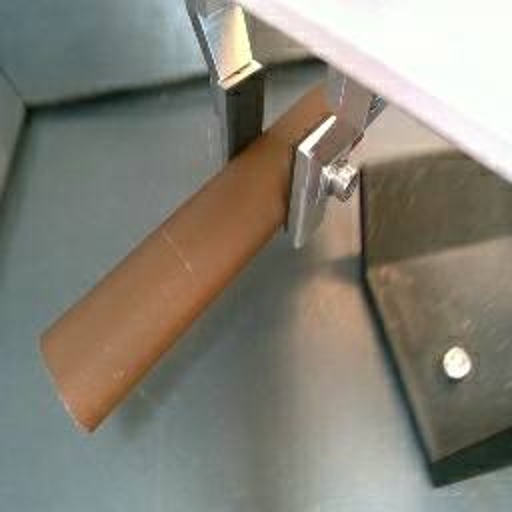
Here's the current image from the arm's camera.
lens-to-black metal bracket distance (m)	0.164
